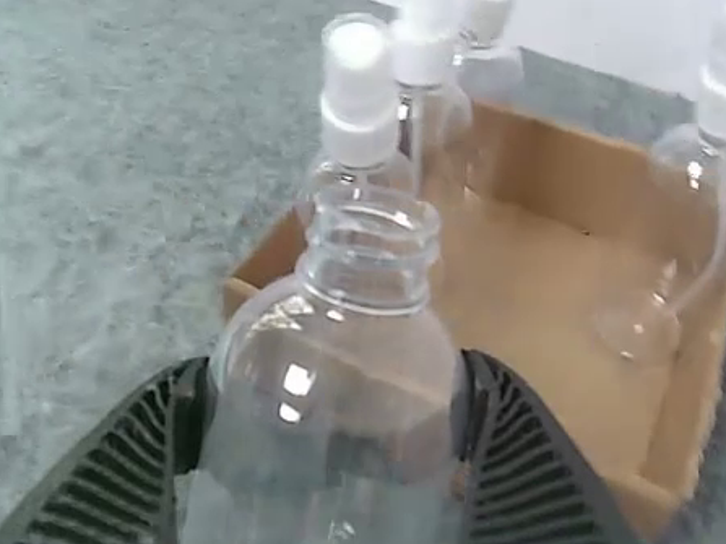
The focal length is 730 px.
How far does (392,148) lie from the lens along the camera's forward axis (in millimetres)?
214

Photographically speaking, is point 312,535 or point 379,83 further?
point 379,83

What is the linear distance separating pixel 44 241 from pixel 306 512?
25.0 cm

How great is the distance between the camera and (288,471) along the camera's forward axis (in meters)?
0.118

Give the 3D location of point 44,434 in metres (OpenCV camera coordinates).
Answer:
(-0.113, 0.058, 0.264)

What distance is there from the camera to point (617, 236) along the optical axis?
32.9 cm

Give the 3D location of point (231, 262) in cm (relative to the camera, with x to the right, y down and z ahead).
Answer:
(-5.8, -0.4, 32.1)

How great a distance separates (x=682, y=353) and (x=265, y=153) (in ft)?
0.705

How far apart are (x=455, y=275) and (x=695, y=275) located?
9.4 cm

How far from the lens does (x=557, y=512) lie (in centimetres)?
9.2

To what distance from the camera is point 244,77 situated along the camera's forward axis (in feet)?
1.380

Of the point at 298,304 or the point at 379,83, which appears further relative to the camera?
the point at 379,83

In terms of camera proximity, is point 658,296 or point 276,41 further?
point 276,41

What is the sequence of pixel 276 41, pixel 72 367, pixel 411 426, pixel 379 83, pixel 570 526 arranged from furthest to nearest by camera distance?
pixel 276 41 > pixel 72 367 > pixel 379 83 > pixel 411 426 > pixel 570 526

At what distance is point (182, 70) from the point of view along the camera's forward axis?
42.3 cm

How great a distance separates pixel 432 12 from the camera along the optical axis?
237mm

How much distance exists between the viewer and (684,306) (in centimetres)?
29.6

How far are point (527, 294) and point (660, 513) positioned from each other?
116mm

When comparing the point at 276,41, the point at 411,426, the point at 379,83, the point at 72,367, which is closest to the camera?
the point at 411,426

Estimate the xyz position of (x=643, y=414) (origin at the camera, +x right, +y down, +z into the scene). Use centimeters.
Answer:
(10.4, 5.3, 27.7)

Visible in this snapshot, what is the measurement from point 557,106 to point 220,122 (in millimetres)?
193

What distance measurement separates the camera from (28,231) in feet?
1.081

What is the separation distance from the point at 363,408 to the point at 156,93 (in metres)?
0.336
